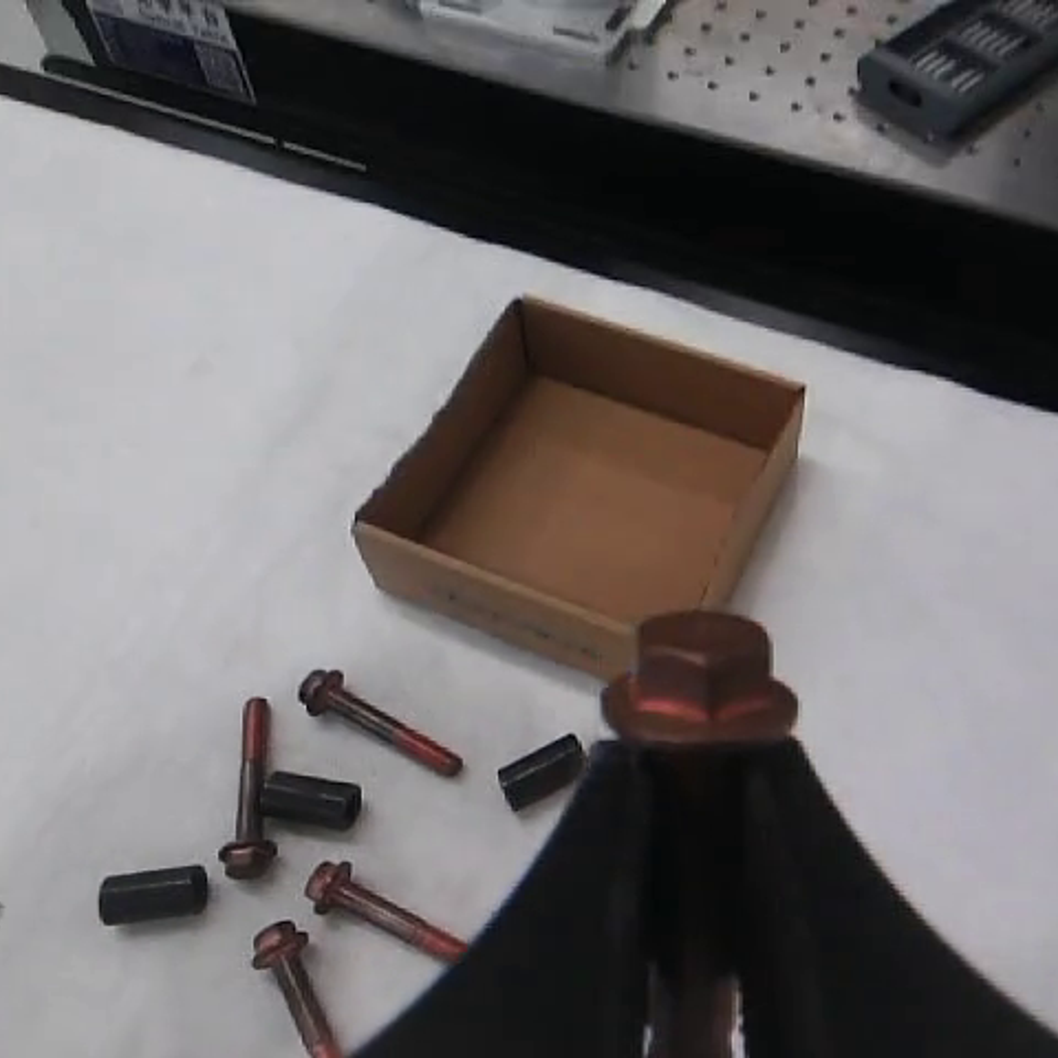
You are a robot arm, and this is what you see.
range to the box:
529 millimetres.
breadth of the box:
161 millimetres.
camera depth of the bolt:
101 millimetres.
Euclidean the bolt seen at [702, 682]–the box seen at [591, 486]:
432 millimetres.
